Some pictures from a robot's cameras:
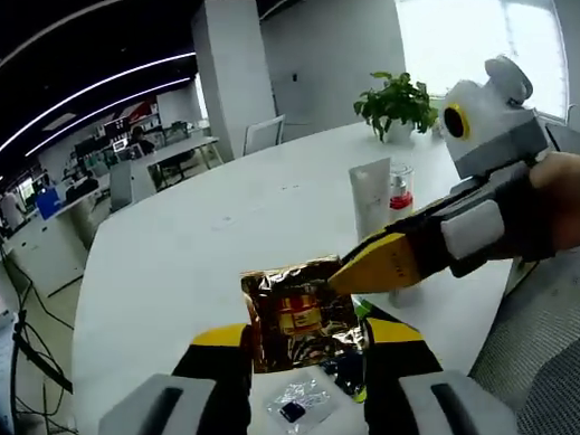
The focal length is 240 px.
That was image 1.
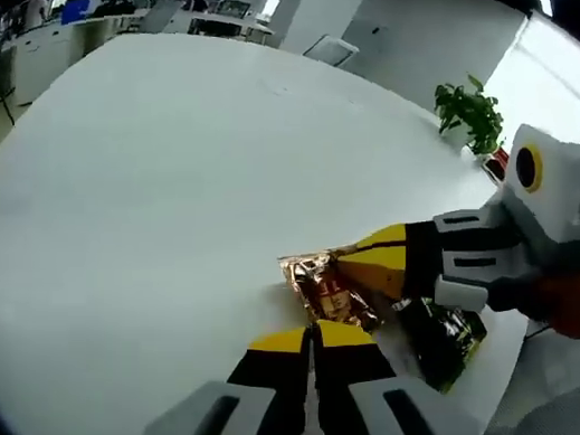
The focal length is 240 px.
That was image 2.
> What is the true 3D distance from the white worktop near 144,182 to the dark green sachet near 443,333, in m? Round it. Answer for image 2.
0.3 m
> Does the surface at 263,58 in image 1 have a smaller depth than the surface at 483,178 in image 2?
nope
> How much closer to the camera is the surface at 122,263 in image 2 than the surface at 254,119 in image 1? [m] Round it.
2.7 m
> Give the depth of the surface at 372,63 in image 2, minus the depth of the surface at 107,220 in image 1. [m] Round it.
1.7 m
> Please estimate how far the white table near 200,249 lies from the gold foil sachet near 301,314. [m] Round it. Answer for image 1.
0.4 m
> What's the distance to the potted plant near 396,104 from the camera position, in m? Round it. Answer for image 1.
0.8 m
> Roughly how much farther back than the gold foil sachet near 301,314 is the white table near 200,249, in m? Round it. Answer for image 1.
0.4 m
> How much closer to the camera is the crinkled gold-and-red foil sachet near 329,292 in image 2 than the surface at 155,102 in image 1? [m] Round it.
4.7 m
